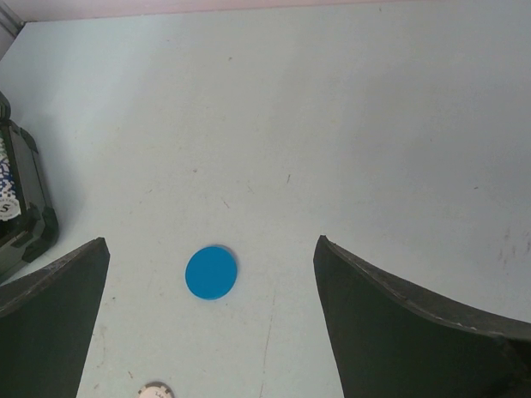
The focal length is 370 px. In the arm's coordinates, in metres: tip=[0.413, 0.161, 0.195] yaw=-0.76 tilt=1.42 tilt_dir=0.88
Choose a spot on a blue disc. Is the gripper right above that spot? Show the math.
Blue disc: pixel (211, 272)
Where the gripper would land: (298, 329)
Offset right in the image ~ -0.074 m
Offset up in the image ~ 0.056 m
Image right, in the arm's axes = (cos(yaw), sin(yaw)) = (cos(-0.76), sin(-0.76)) = (0.725, -0.689)
Image up, in the arm's axes = (-sin(yaw), cos(yaw)) = (0.689, 0.725)
Move = offset right * image right + offset up * image up = -0.074 * (0.725, -0.689) + 0.056 * (0.689, 0.725) = (-0.015, 0.092) m
Goal = tip + move = (0.413, 0.161) + (-0.015, 0.092) = (0.398, 0.253) m
Length of the move = sqrt((-0.015)**2 + 0.092**2) = 0.093 m
Lined up (within 0.02 m)? 0.093 >= 0.02, so no
